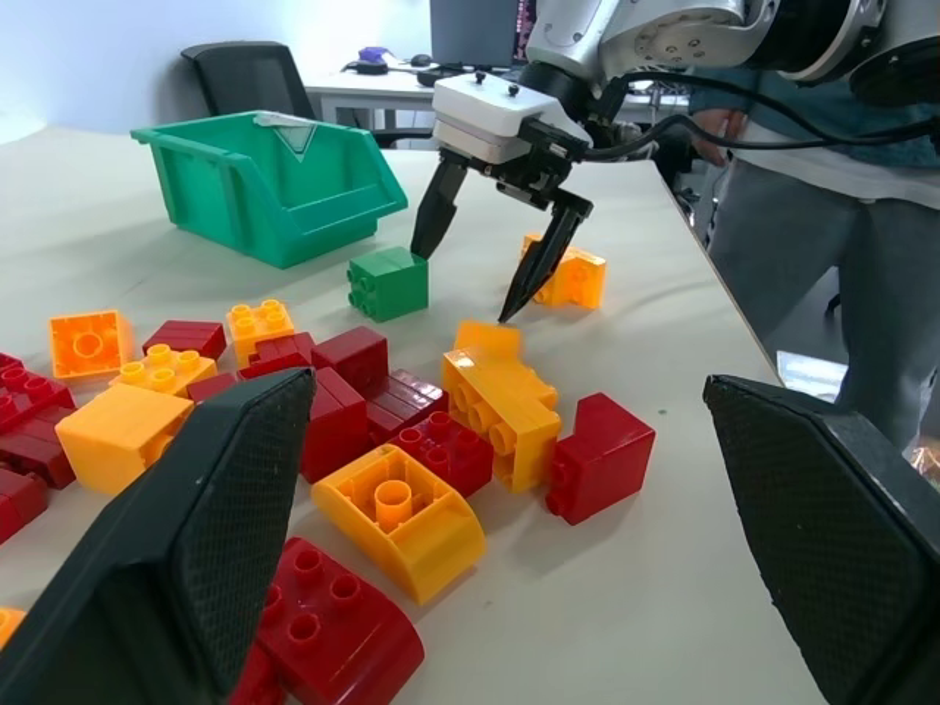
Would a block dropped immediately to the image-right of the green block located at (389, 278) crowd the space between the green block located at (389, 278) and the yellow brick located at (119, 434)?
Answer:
no
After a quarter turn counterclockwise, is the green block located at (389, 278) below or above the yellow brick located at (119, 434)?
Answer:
above
